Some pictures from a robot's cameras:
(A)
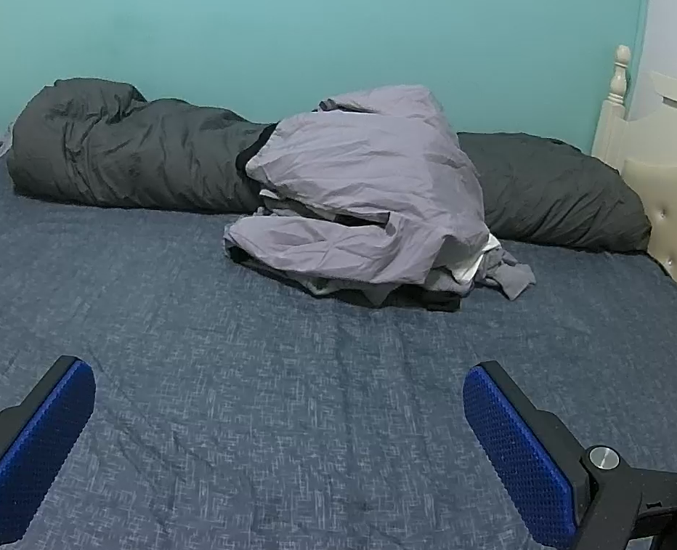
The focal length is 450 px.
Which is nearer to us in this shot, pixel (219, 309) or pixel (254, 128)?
pixel (219, 309)
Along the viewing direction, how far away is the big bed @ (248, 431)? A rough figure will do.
22 in
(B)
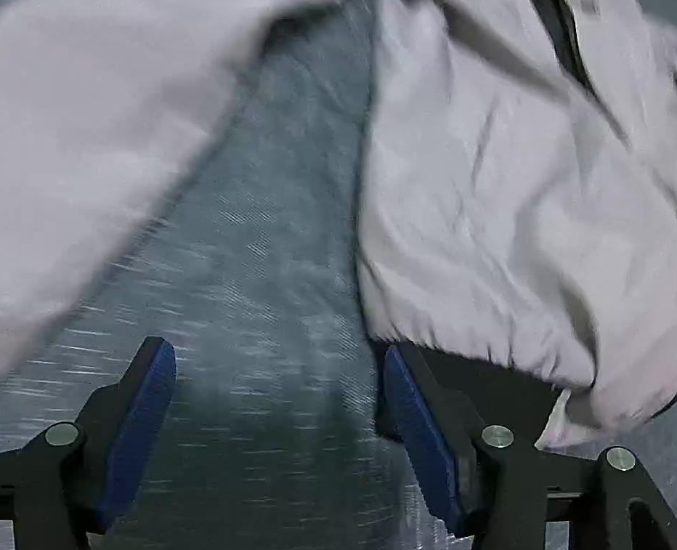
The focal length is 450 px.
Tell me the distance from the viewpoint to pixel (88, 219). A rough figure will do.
7 in
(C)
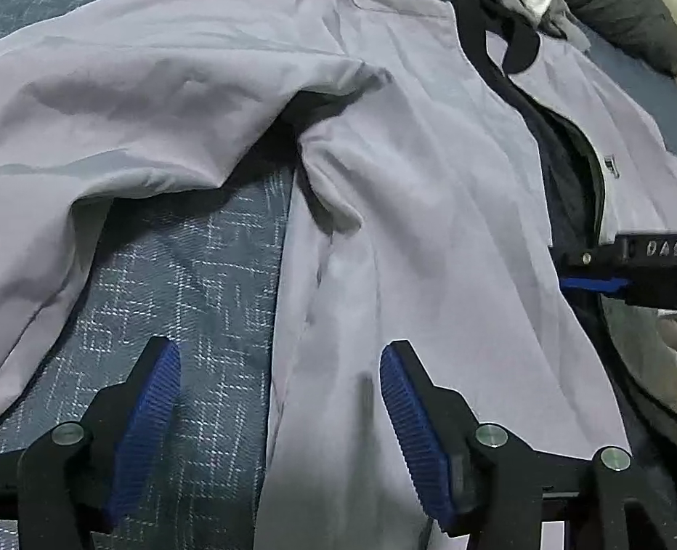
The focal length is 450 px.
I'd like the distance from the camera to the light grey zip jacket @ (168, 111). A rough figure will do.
6 in
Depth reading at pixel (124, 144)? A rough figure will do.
6 in
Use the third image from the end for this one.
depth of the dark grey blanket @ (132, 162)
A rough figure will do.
35 in
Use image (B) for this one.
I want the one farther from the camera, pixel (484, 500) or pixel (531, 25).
pixel (531, 25)
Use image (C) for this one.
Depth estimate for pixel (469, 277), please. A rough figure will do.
8 in
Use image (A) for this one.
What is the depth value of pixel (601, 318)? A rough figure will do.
34 in
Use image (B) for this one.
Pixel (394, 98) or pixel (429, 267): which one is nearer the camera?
pixel (429, 267)
